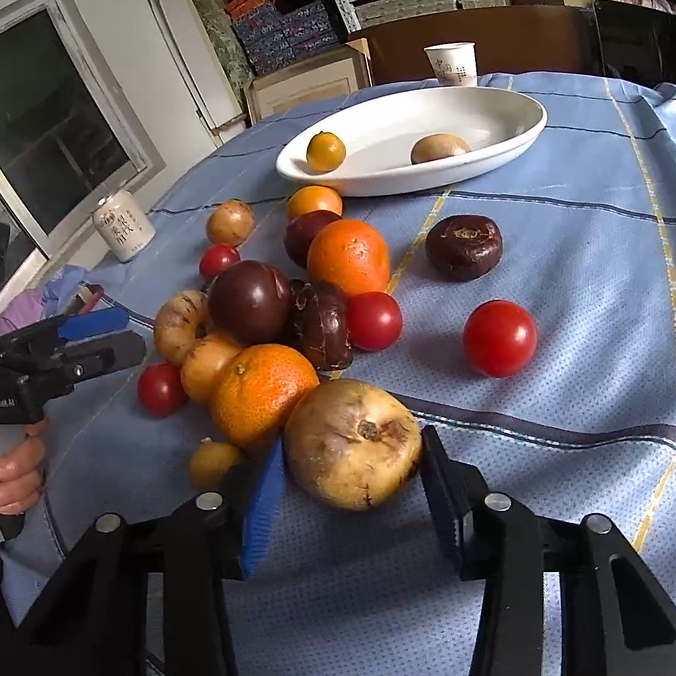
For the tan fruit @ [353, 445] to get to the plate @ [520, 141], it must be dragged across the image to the right.
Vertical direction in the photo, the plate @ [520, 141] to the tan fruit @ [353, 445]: down.
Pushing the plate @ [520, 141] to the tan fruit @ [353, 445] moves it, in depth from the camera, closer
